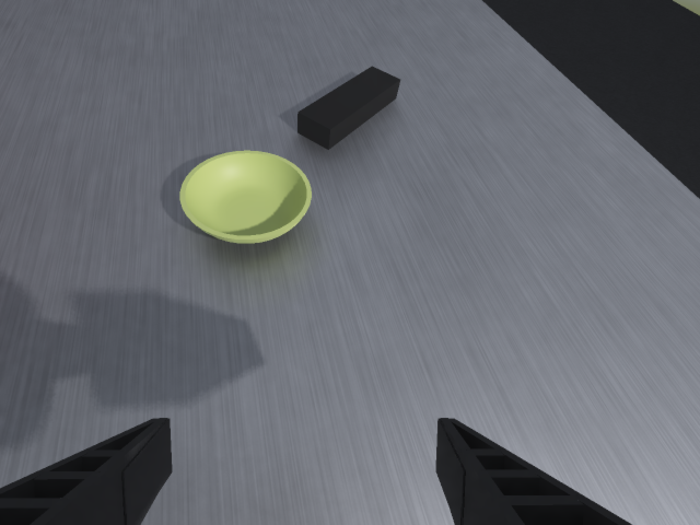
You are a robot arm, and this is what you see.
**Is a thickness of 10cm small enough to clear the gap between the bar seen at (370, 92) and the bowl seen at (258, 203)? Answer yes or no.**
No

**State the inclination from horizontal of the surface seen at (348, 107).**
1 deg

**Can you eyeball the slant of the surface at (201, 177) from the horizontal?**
62 deg

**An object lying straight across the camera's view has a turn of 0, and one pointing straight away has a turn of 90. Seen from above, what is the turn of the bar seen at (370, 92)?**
55 deg

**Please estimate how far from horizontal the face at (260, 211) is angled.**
0 deg

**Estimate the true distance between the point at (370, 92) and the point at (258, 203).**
15cm

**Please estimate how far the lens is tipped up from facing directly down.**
37 deg

